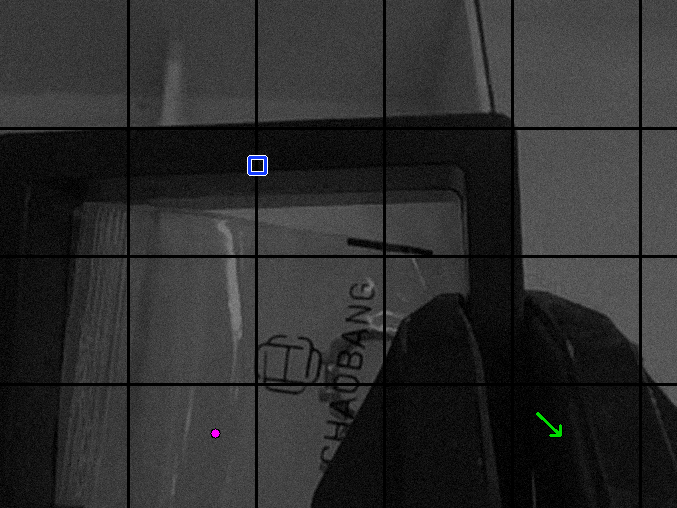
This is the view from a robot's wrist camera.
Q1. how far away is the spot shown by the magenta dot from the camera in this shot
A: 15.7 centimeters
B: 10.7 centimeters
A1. B

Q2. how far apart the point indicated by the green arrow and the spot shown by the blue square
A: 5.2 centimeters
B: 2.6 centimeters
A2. A

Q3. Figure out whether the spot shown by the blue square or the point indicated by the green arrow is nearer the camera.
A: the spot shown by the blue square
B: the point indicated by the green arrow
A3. B

